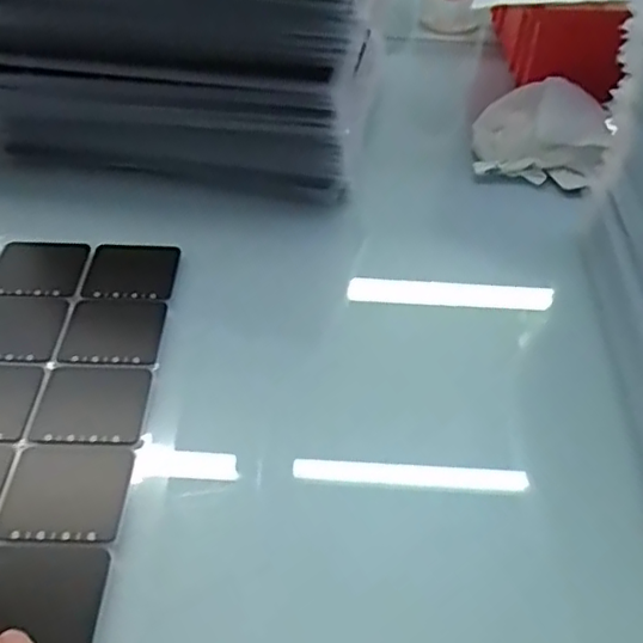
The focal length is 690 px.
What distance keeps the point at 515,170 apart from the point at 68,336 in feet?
1.11

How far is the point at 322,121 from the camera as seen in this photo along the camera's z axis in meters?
0.46

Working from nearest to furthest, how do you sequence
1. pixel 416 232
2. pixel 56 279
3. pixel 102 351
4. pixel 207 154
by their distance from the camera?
pixel 102 351
pixel 56 279
pixel 207 154
pixel 416 232

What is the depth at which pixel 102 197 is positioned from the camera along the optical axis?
0.50 metres

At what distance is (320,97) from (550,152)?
18.3cm

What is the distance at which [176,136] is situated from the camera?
0.47 meters

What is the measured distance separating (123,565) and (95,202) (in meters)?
0.29

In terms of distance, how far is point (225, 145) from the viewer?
46.9 centimetres

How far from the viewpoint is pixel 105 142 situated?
483 mm

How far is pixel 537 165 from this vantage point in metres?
0.52

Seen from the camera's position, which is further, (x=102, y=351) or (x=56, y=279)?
(x=56, y=279)

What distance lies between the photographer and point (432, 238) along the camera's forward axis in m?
0.58

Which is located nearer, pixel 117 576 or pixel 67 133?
pixel 117 576

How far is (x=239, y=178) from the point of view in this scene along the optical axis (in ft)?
1.61

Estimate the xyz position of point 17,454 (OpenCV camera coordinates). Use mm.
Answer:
(-151, 66, 341)

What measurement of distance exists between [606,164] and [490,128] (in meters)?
0.13

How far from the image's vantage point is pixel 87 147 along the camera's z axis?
49.2 centimetres

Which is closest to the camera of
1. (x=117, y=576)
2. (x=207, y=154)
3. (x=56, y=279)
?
(x=117, y=576)

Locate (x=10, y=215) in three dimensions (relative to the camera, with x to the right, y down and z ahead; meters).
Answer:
(-0.227, -0.077, 0.500)

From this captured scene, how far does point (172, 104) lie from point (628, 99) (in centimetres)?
28.3

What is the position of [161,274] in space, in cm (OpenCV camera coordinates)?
(-9.9, -2.9, 42.8)

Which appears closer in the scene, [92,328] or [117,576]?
[117,576]

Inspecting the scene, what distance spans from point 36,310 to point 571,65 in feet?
1.49
